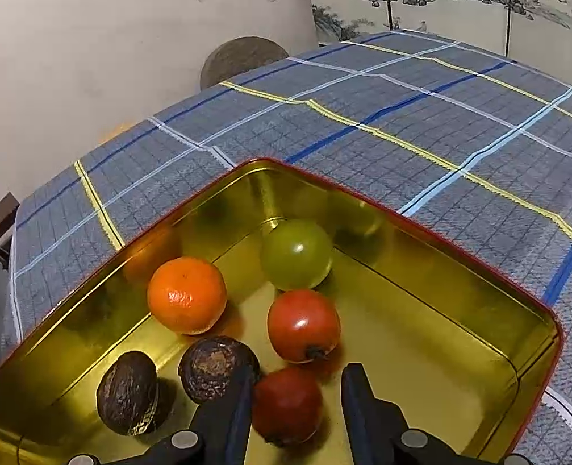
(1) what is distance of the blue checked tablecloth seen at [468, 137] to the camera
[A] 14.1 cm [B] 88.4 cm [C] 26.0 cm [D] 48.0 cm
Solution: C
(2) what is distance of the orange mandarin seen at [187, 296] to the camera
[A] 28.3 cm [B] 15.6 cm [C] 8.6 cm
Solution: B
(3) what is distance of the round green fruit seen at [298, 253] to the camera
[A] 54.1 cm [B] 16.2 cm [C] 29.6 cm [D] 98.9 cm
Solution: B
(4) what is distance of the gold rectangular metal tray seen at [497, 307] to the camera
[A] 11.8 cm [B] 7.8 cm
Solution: A
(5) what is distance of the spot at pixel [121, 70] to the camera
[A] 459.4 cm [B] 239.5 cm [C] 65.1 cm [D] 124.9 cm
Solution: D
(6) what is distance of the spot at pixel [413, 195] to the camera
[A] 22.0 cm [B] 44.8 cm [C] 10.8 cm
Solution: A
